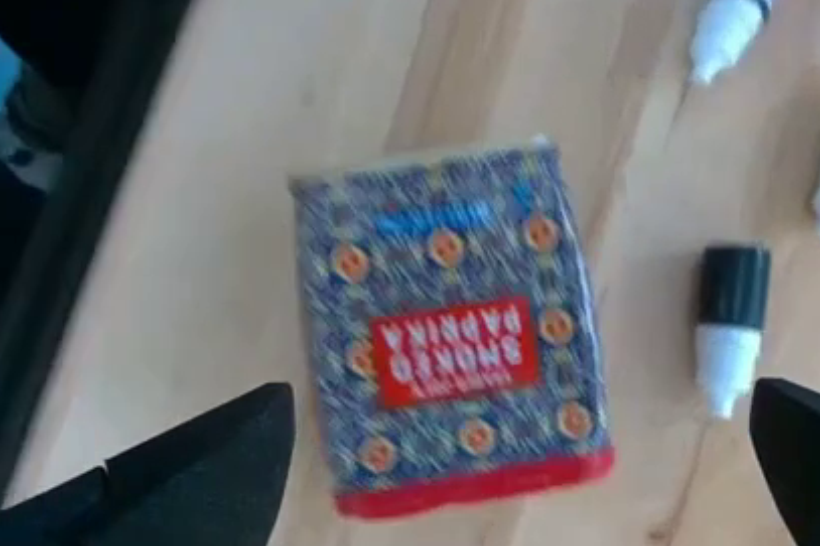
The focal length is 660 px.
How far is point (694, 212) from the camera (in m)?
0.20
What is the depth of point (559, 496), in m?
0.19
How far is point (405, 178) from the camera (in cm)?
15.0
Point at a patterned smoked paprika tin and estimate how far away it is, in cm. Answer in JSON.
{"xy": [444, 279], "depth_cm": 15.3}
